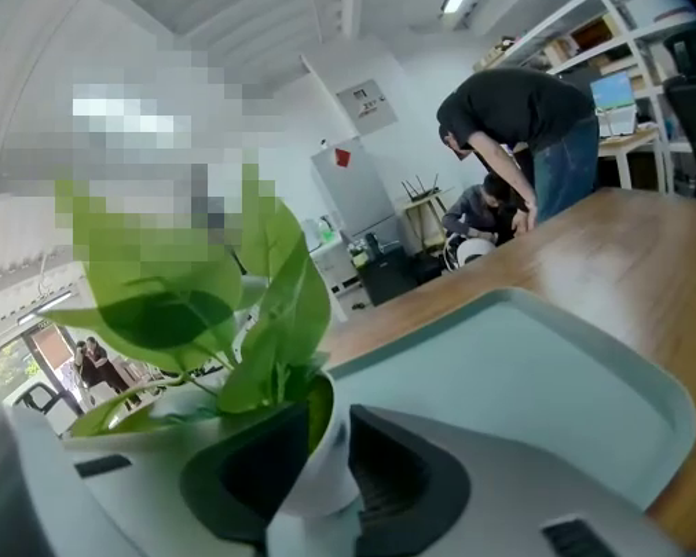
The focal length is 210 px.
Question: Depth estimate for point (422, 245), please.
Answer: 226.3 cm

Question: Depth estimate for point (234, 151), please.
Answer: 218.9 cm

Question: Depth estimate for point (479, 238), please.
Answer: 138.4 cm

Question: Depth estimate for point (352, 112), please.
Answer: 200.9 cm

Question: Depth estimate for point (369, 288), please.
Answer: 173.0 cm

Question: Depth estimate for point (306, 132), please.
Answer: 216.6 cm

